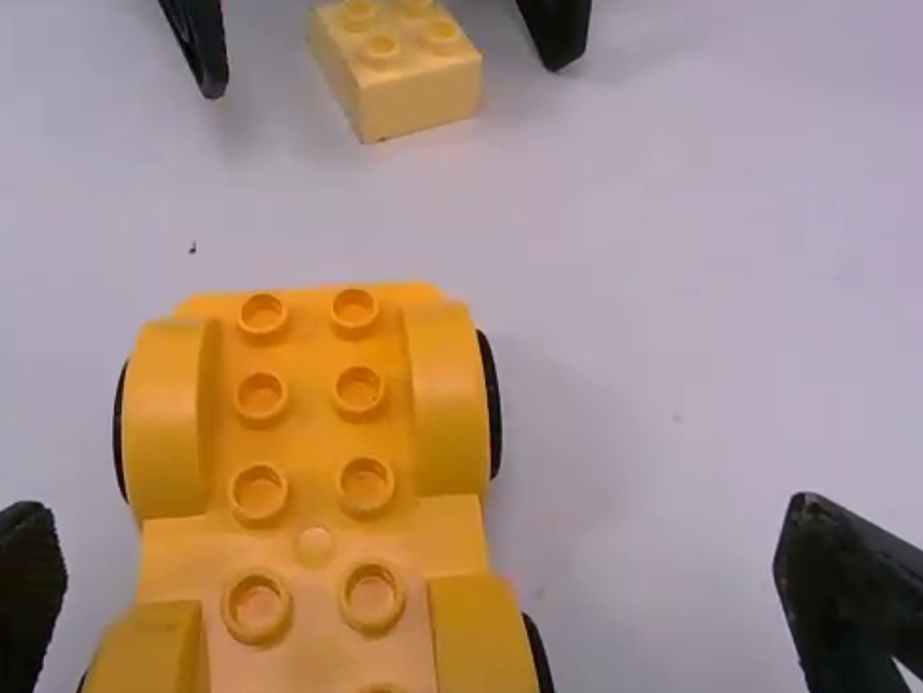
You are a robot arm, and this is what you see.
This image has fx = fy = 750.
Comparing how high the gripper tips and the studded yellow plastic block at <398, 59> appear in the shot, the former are lower.
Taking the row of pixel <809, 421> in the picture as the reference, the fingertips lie below it.
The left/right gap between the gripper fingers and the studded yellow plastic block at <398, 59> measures 0.004 metres left.
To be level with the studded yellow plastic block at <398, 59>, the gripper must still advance 0.116 metres.
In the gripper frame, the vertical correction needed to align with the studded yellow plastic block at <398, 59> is 0.039 metres up.
